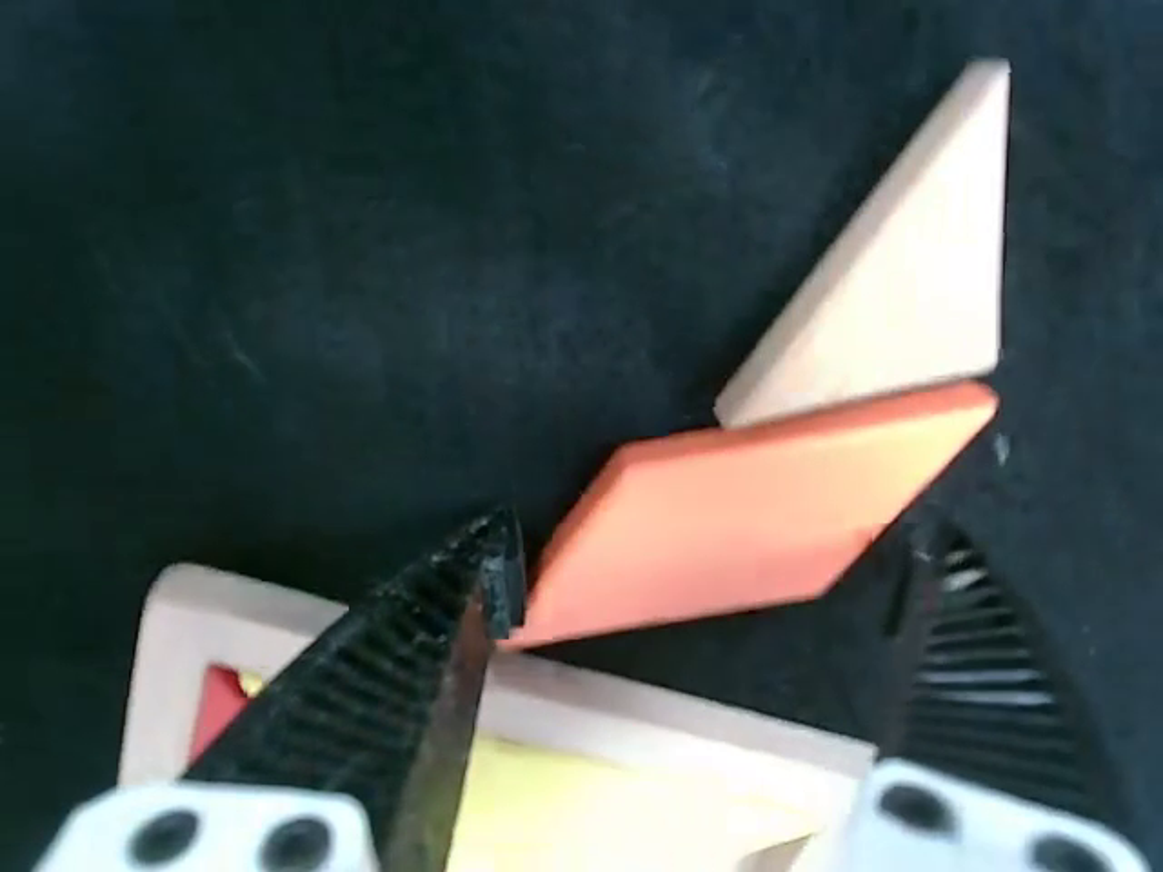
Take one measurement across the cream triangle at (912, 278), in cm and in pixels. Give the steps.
Physical size: about 2.7 cm
Opposite edges: (843, 227), (999, 343)
Size in the image = sqrt((999 - 843)^2 + (343 - 227)^2) = 194 px
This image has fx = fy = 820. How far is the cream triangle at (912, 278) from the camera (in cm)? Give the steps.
Depth = focal length * physical size / size in the image = 820 * 2.7 / 194 = 11.4 cm
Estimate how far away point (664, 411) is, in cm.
11.4
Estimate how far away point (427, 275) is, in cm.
10.4
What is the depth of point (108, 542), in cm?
11.8
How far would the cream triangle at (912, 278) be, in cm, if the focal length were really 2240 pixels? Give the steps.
Depth = focal length * physical size / size in the image = 2240 * 2.7 / 194 = 31.2 cm
